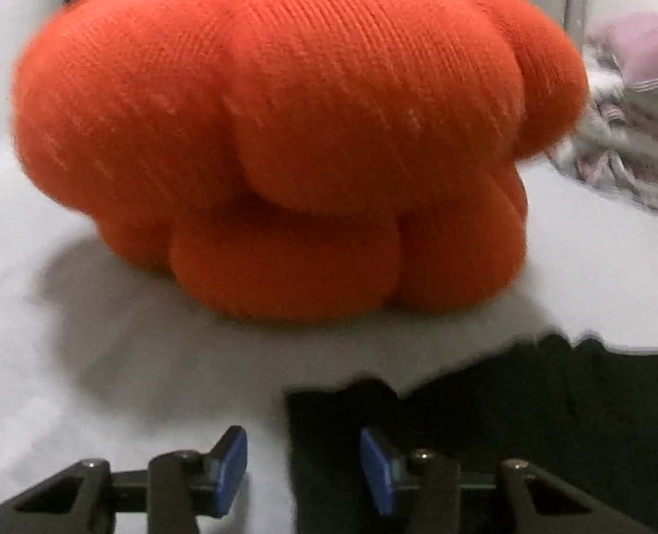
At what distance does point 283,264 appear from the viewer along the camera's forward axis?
211 mm

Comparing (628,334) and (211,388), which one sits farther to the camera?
(628,334)

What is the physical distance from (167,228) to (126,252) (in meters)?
0.057

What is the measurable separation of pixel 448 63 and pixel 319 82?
1.67 inches

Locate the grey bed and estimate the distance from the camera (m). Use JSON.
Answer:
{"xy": [21, 359], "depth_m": 0.196}

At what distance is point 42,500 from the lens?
68 millimetres

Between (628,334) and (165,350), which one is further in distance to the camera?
(628,334)

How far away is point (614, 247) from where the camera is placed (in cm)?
45.9

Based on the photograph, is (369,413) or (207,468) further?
(369,413)

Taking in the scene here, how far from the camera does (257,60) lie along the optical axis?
0.120m

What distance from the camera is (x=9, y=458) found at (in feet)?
0.461

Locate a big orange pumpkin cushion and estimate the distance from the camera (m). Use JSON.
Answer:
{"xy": [296, 131], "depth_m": 0.132}

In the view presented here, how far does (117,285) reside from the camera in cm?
27.1

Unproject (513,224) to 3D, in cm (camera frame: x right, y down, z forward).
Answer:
(11.7, -3.0, 25.3)

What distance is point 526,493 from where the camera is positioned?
3.04 inches

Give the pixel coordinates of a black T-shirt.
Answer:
(564, 435)

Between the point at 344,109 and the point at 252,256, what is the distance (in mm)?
109

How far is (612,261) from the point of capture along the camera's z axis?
0.418 m

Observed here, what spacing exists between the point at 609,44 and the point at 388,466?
4.229 feet

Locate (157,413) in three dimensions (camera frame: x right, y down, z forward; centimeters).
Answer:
(-8.2, 6.8, 18.1)
